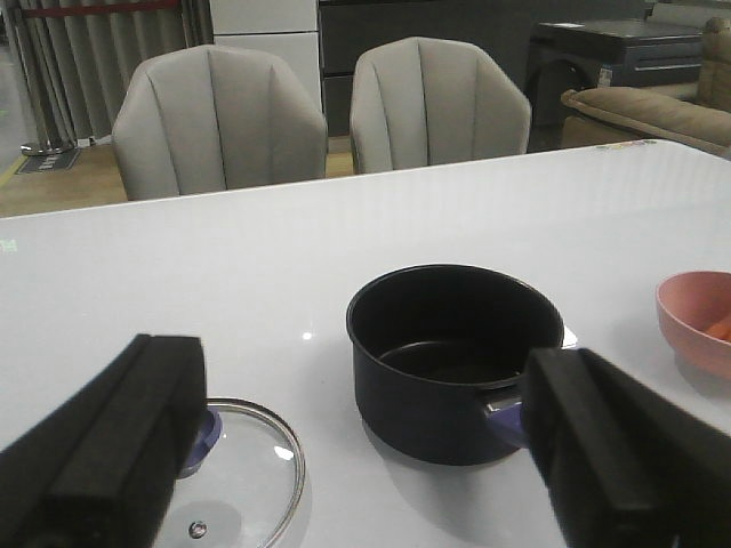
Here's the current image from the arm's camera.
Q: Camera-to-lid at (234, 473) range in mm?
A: 426
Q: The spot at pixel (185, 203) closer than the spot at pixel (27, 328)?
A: No
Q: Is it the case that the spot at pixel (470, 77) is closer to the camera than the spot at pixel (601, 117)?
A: Yes
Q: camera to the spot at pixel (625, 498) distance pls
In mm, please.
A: 74
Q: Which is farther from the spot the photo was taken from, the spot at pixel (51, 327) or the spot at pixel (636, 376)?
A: spot at pixel (51, 327)
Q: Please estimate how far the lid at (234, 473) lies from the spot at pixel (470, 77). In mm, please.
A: 1234
